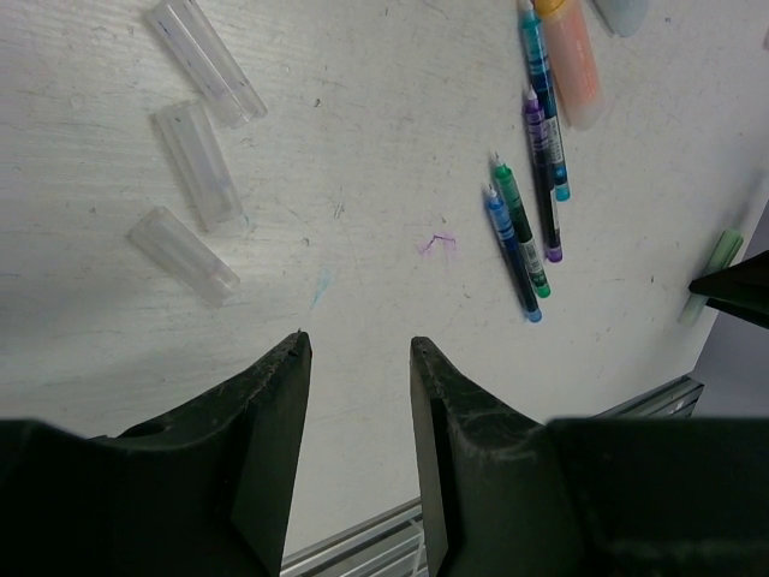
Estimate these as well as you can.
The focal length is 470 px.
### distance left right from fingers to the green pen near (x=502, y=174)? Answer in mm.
73 millimeters to the right, approximately.

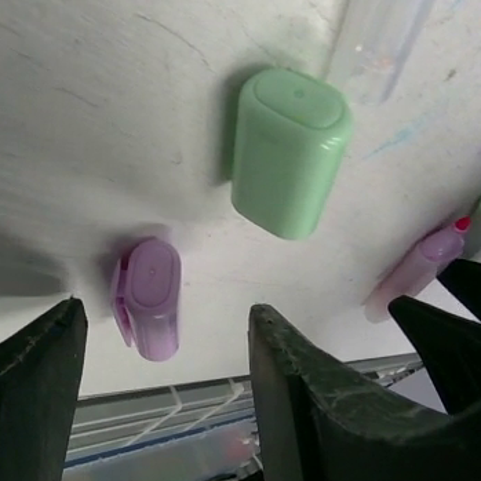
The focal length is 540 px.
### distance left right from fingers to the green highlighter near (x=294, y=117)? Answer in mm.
26 millimeters to the right, approximately.

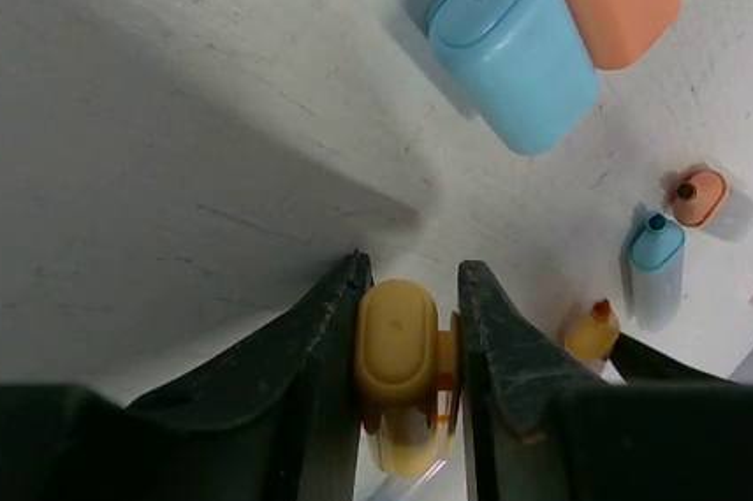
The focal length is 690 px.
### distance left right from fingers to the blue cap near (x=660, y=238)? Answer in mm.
84 millimeters to the right, approximately.

